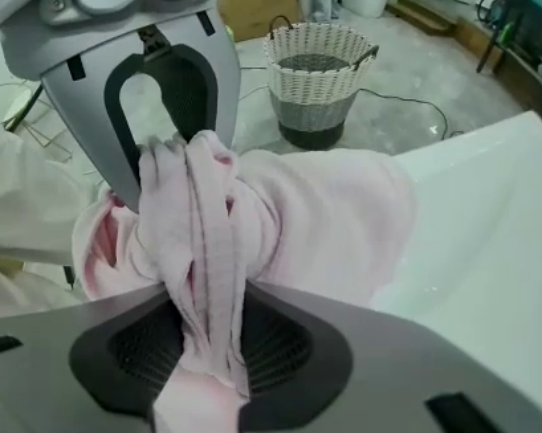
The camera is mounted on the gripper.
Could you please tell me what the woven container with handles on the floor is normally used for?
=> It is normally used for storing or carrying household items, such as laundry.
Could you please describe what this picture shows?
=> Grey and black grippers are holding a bunched-up pale pink cloth beside a smooth white surface, with a two-tone woven basket on the floor in the background.
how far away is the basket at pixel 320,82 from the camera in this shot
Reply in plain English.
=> The depth is 51.7 centimetres.
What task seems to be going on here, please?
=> A piece of pink fabric seems to be being gripped and handled, perhaps to wring or move it.
